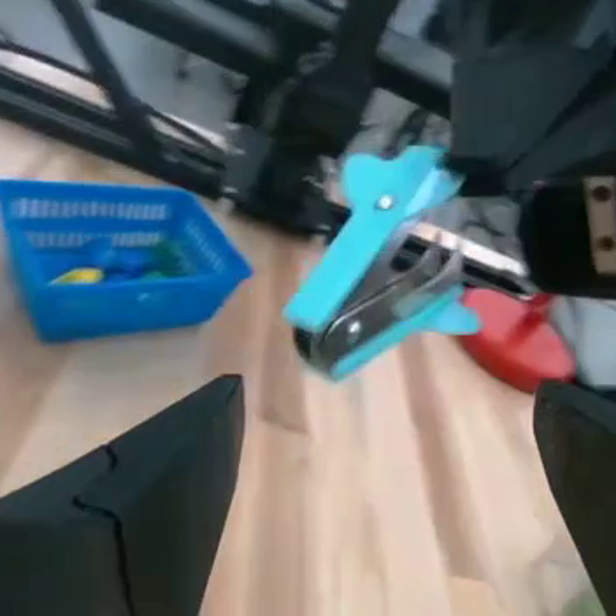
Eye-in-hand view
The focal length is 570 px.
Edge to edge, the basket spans 0.153 metres.
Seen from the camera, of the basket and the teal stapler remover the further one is the basket.
